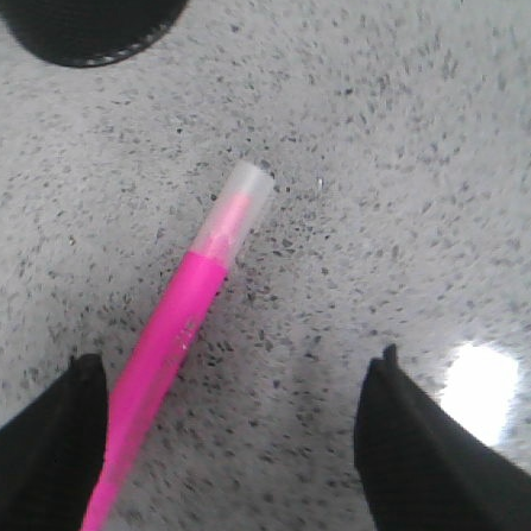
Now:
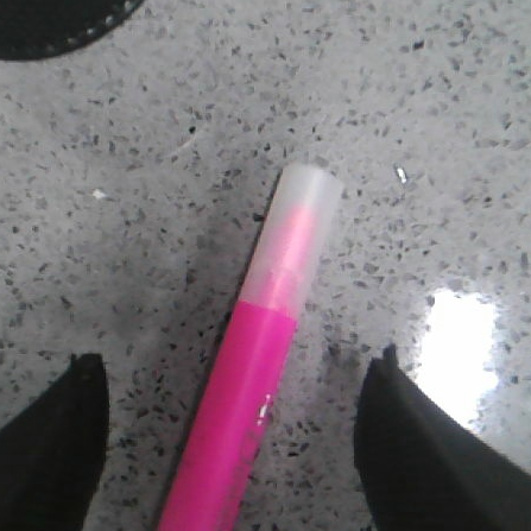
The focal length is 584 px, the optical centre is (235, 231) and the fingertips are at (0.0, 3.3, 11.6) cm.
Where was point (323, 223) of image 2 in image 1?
[255, 206]
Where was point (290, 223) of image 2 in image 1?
[230, 202]
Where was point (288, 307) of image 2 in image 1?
[219, 258]
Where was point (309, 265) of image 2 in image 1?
[240, 233]
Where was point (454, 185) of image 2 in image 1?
[355, 193]
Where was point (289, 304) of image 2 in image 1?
[220, 257]
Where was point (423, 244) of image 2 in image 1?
[326, 230]
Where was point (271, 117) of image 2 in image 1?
[236, 128]
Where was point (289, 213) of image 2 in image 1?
[230, 194]
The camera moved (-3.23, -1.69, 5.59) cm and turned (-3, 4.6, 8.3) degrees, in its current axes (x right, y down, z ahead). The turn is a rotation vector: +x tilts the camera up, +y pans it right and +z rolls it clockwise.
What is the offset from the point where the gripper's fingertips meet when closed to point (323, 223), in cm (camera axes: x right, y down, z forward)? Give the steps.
Match in image 1: (255, 206)
Lens distortion: small
Corrected for the turn = (255, 206) rotated by (3, -4.6, -8.3) degrees = (202, 176)
Disparity in x = 202 - 323 = -121 px
Pixels from centre = 202 - 235 = -33 px
Depth = (focal length × move right - pixels from centre × move ahead) / disparity = (584 × (-3.23) - (-33) × 5.59) / (-121) = (-1886.32 - (-184.47)) / (-121) = -1701.85 / (-121) = 14.1 cm
Right of the camera = (x - centre x) × depth / focal length = (323 - 235) × 14.1 / 584 = 2.1 cm
Down from the camera = (y - centre y) × depth / focal length = (223 - 231) × 14.1 / 584 = -0.2 cm
From the fingertips = (right, down, depth) - fingertips = (2.1, -0.2, 14.1) - (0.0, 3.3, 11.6) = (2.1, -3.5, 2.5) cm
Between the fingers? no
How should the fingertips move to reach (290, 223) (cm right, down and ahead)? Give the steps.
Match in image 1: (230, 202)
Lens distortion: small
Corrected for the turn = (230, 202) rotated by (3, -4.6, -8.3) degrees = (177, 176)
Disparity in x = 177 - 290 = -113 px
Pixels from centre = 177 - 235 = -58 px
Depth = (focal length × move right - pixels from centre × move ahead) / disparity = (584 × (-3.23) - (-58) × 5.59) / (-113) = (-1886.32 - (-324.22)) / (-113) = -1562.1 / (-113) = 13.8 cm
Right of the camera = (x - centre x) × depth / focal length = (290 - 235) × 13.8 / 584 = 1.3 cm
Down from the camera = (y - centre y) × depth / focal length = (223 - 231) × 13.8 / 584 = -0.2 cm
From the fingertips = (right, down, depth) - fingertips = (1.3, -0.2, 13.8) - (0.0, 3.3, 11.6) = (1.3, -3.5, 2.2) cm
Between the fingers? no
